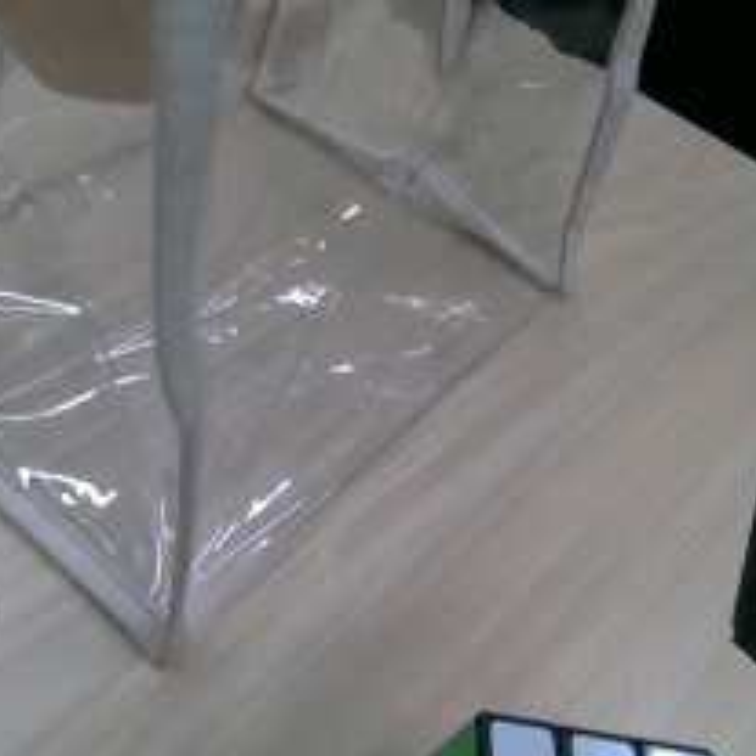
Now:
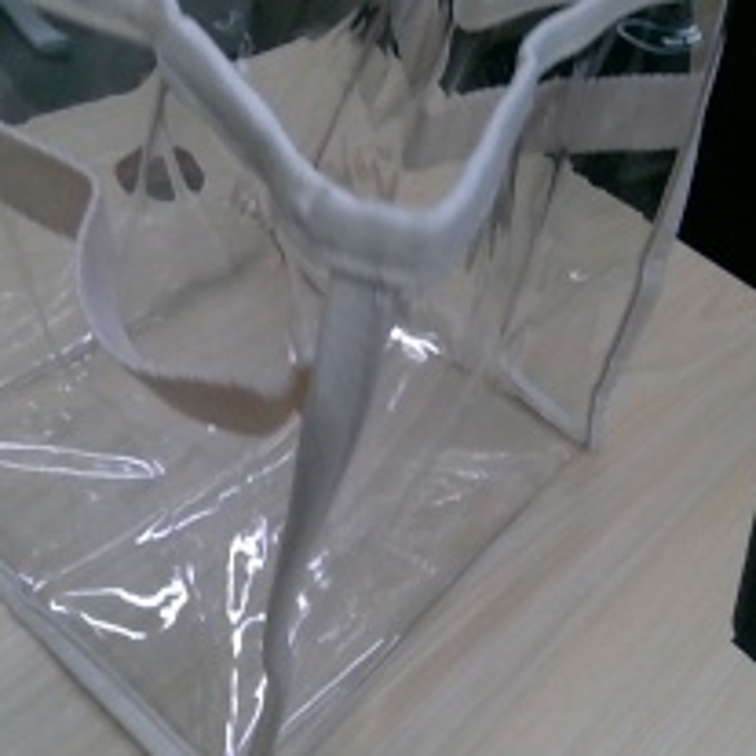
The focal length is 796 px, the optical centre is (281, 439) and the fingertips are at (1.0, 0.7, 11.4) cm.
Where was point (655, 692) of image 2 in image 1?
[632, 526]
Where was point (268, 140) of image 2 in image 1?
out of view
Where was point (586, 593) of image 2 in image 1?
[558, 432]
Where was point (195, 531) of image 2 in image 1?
[132, 369]
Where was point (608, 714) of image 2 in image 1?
[581, 547]
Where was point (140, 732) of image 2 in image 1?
[69, 560]
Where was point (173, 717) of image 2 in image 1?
[106, 545]
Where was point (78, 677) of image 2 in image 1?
[1, 506]
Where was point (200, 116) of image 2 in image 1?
out of view
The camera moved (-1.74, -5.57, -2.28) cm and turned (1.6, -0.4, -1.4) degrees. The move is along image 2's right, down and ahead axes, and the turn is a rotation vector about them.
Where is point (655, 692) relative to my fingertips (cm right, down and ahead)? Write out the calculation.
Match in image 1: (632, 526)
Lens distortion: small
Without the rotation = (632, 526) rotated by (-1.6, 0.4, 1.4) degrees = (637, 558)
Disparity in y = 558 - 692 = -134 px
Pixels from centre = 558 - 439 = 119 px
Depth = (focal length * move down - pixels from centre * move ahead) / disparity = (796 * (-5.57) - 119 * (-2.28)) / (-134) = (-4433.72 - (-271.32)) / (-134) = -4162.4 / (-134) = 31.1 cm
Right of the camera = (x - centre x) * depth / focal length = (655 - 281) * 31.1 / 796 = 14.6 cm
Down from the camera = (y - centre y) * depth / focal length = (692 - 439) * 31.1 / 796 = 9.9 cm
From the fingertips = (right, down, depth) - fingertips = (14.6, 9.9, 31.1) - (1.0, 0.7, 11.4) = (13.6, 9.2, 19.7) cm
Between the fingers? no
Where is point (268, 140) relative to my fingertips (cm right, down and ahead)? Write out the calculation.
Match in image 1: out of view, so can't triangulate
Depth: about 12.4 cm
Right of the camera = (x - centre x) * depth / focal length = (268 - 281) * 12.4 / 796 = -0.2 cm
Down from the camera = (y - centre y) * depth / focal length = (140 - 439) * 12.4 / 796 = -4.7 cm
From the fingertips = (right, down, depth) - fingertips = (-0.2, -4.7, 12.4) - (1.0, 0.7, 11.4) = (-1.2, -5.4, 1.0) cm
Between the fingers? no
